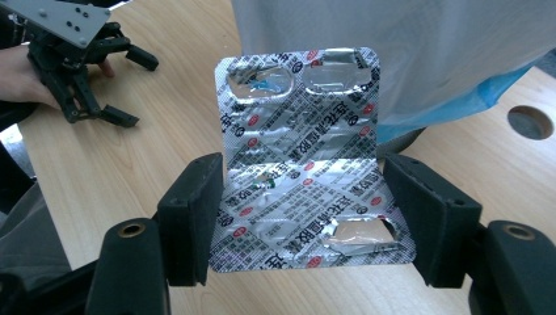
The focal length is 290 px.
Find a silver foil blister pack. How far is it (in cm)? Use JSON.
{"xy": [307, 193], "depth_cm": 9.6}
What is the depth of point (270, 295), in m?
0.272
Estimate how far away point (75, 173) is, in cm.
34.5
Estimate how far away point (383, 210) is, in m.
0.089
